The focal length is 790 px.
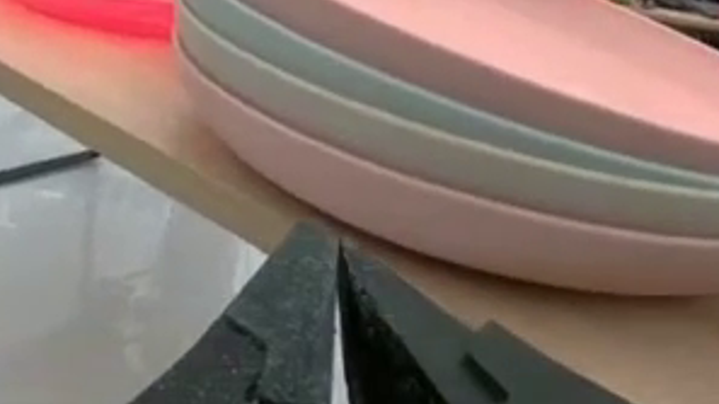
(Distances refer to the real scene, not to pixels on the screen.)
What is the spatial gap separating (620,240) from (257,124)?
0.261 feet

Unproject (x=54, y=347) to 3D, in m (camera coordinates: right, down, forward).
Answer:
(-0.137, 0.065, 0.343)

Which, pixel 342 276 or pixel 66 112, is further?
pixel 66 112

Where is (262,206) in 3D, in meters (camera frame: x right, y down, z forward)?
(-0.024, 0.001, 0.193)

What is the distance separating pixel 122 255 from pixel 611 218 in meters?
0.316

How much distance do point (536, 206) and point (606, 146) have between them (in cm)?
1.7

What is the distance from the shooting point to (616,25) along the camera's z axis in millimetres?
294

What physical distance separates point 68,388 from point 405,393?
287 millimetres

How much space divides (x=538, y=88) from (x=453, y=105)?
0.016 metres

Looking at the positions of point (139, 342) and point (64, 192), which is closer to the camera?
point (139, 342)

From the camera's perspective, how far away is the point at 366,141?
16.3cm

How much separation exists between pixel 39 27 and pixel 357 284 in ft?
0.796

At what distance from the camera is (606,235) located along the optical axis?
16.4 centimetres

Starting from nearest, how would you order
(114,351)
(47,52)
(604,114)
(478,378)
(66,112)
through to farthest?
(478,378), (604,114), (66,112), (47,52), (114,351)

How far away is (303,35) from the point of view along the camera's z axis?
163mm

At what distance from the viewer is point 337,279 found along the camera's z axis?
0.296ft

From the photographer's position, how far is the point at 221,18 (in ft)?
0.587

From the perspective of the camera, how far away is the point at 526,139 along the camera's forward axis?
0.153 metres

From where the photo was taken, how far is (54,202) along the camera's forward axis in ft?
1.488

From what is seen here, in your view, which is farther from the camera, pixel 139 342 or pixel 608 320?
pixel 139 342

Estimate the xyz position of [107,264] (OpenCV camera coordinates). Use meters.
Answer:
(-0.135, 0.034, 0.411)

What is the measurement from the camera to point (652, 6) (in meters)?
3.106

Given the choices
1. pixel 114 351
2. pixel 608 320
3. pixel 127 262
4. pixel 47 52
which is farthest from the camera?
pixel 127 262
